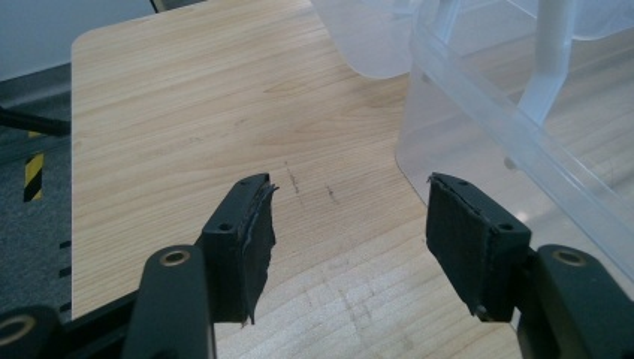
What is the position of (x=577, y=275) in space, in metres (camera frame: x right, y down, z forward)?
(0.049, 0.018, 0.061)

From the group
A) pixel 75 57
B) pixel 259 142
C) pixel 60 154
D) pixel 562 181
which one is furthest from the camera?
pixel 60 154

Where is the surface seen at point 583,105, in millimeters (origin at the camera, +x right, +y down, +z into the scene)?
(213, -59, 257)

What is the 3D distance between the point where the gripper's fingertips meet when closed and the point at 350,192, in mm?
111

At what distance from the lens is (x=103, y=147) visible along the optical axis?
25.7 cm

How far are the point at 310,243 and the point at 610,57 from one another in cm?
31.7

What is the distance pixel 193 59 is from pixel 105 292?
0.22 metres

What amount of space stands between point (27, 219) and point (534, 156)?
3.982 feet

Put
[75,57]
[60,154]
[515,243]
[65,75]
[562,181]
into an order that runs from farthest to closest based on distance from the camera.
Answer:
[65,75]
[60,154]
[75,57]
[562,181]
[515,243]

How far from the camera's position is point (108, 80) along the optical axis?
303 millimetres

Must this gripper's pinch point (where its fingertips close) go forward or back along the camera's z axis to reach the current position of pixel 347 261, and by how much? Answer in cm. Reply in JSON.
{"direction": "forward", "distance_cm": 8.3}

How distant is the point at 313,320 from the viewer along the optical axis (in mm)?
178

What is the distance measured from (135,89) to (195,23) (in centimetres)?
10.9

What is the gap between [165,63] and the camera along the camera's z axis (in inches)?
12.37

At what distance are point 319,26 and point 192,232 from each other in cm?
24.6

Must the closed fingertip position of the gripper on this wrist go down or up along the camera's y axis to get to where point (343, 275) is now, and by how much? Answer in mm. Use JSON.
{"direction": "down", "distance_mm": 50}

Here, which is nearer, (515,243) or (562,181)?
(515,243)

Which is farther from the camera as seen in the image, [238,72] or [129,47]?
[129,47]

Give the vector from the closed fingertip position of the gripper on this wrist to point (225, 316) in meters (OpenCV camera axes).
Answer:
(-0.031, 0.025, -0.038)

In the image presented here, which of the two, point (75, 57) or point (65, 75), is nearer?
point (75, 57)

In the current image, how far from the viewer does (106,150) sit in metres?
0.26

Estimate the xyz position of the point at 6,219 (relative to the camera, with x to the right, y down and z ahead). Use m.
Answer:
(-0.888, 0.115, 0.922)

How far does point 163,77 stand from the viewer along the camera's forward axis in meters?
0.30

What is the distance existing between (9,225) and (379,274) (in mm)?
1159

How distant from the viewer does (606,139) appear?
0.24 m

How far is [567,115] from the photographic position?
0.825 feet

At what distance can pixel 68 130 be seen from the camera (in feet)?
3.52
